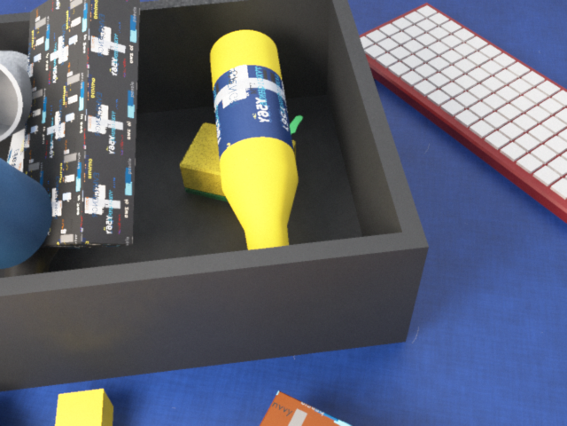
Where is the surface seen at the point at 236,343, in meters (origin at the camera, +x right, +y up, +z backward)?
(-0.033, -0.093, -0.457)

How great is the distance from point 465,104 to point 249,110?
241mm

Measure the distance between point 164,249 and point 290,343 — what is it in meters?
0.146

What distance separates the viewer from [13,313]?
39.5cm

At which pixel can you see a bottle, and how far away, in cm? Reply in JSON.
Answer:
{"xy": [253, 136], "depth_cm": 49.0}

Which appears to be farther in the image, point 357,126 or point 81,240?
point 357,126

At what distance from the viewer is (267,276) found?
1.302ft

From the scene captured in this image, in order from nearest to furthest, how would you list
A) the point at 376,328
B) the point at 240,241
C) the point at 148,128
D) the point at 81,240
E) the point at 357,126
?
the point at 81,240
the point at 376,328
the point at 357,126
the point at 240,241
the point at 148,128

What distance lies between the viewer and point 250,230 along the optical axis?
47.1 cm

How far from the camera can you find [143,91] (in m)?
0.634

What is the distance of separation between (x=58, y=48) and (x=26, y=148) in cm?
8.1

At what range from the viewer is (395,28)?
711 millimetres

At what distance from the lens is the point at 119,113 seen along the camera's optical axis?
17.67 inches

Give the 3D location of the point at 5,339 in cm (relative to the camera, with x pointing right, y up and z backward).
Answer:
(-18.0, -8.2, -41.6)

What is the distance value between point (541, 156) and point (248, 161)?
279 millimetres

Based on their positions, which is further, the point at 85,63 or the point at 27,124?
the point at 27,124

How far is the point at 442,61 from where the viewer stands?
0.672m

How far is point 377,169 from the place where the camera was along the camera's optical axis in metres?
0.453
